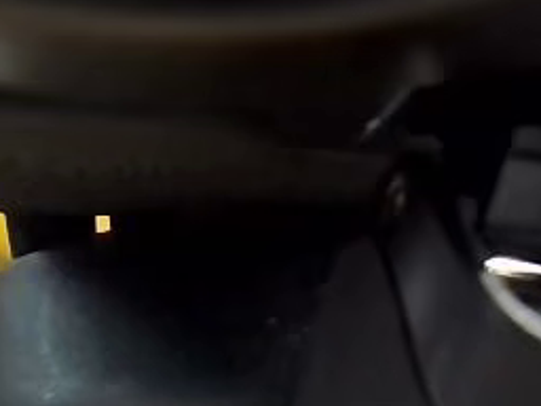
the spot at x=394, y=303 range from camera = 6.4 cm
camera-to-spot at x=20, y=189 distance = 7.2 cm
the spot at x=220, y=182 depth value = 7.0 cm
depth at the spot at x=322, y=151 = 6.5 cm
